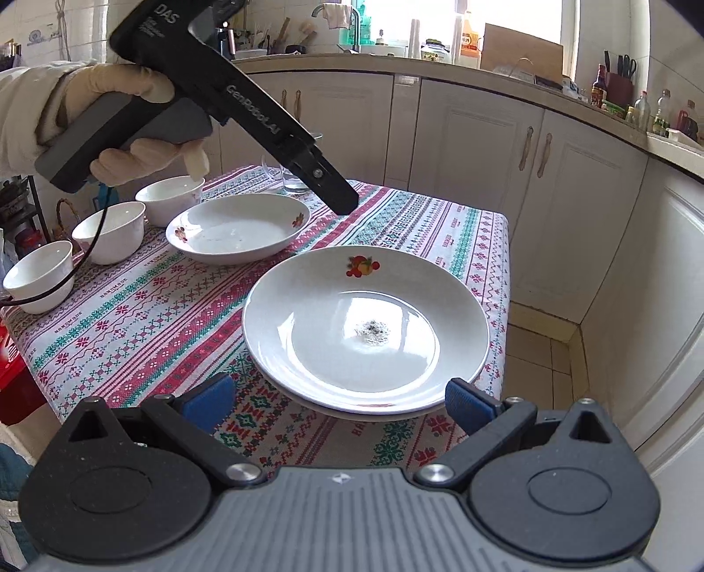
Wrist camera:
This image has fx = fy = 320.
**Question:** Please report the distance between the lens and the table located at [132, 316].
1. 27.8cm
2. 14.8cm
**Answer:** 1.

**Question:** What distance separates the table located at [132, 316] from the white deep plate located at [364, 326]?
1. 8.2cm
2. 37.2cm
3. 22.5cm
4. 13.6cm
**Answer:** 3.

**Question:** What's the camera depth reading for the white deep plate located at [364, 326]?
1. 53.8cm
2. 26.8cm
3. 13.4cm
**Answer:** 2.

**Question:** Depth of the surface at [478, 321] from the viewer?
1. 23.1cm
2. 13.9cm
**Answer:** 1.

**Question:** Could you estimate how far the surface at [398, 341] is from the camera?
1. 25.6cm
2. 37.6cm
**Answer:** 1.

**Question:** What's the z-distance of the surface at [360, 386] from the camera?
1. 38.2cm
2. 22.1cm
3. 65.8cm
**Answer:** 2.

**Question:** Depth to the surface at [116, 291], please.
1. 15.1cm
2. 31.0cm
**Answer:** 2.

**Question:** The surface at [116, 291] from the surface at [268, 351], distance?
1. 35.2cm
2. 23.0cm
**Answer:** 2.

